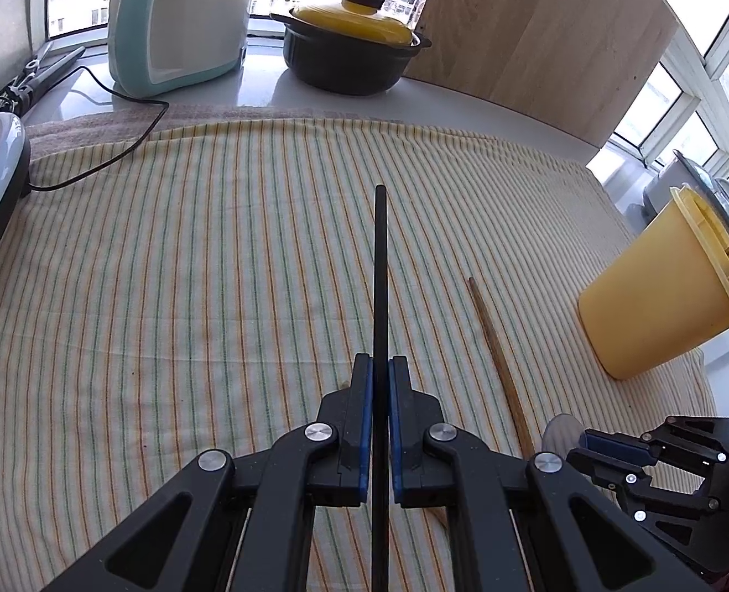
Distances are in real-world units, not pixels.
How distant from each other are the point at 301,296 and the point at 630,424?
0.283 meters

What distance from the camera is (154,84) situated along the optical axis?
225 millimetres

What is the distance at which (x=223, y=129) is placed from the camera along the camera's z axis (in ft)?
0.787

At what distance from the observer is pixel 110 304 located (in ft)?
0.485

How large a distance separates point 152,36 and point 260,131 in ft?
0.466

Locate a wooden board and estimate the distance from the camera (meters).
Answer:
[543,30], 0.361 meters

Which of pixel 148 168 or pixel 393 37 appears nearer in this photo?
pixel 148 168

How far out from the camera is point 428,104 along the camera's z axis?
0.387 meters

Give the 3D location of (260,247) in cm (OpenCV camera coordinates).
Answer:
(-6.3, -2.8, 19.7)

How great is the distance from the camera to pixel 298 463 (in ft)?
0.228

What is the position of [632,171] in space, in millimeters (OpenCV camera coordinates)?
(706, -320, 648)

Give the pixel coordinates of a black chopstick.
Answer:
(380, 273)

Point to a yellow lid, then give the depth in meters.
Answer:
(349, 20), 0.266 meters

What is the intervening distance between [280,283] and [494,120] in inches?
16.84

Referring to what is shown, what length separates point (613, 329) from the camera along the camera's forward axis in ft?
0.712

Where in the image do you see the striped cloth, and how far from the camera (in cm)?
(183, 262), 17.6 cm

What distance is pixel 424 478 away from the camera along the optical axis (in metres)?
0.068

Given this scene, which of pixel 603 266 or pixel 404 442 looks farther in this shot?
pixel 603 266

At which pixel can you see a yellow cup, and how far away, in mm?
[659, 295], 173 mm

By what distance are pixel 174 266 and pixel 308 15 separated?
0.962ft

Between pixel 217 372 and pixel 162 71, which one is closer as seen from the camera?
pixel 217 372

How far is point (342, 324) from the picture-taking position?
18.7 cm
